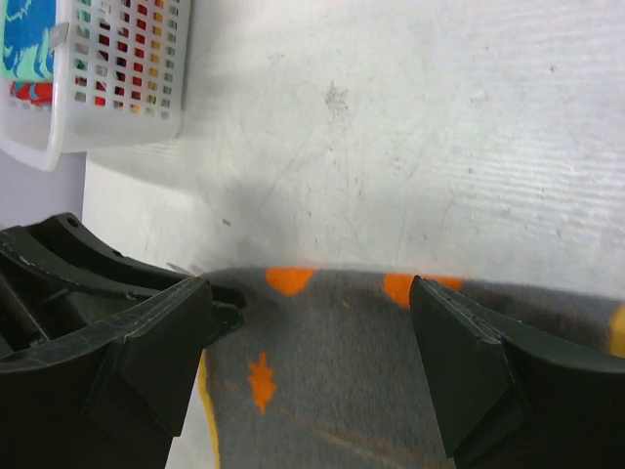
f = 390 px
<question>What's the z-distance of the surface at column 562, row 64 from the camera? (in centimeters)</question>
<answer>~13.8 centimeters</answer>
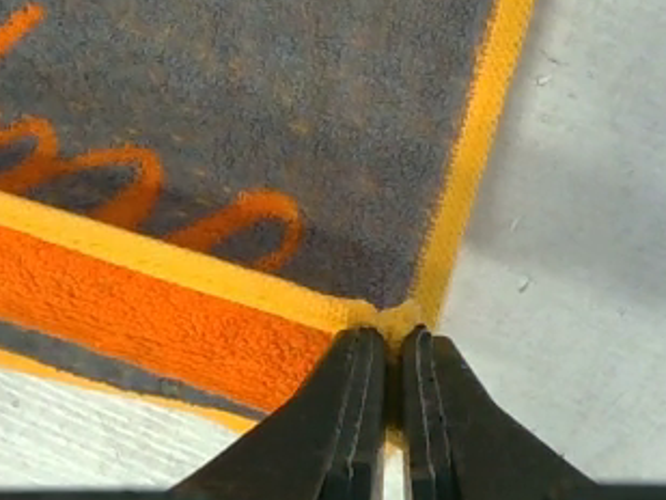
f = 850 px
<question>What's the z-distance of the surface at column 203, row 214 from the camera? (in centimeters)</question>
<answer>~21.0 centimeters</answer>
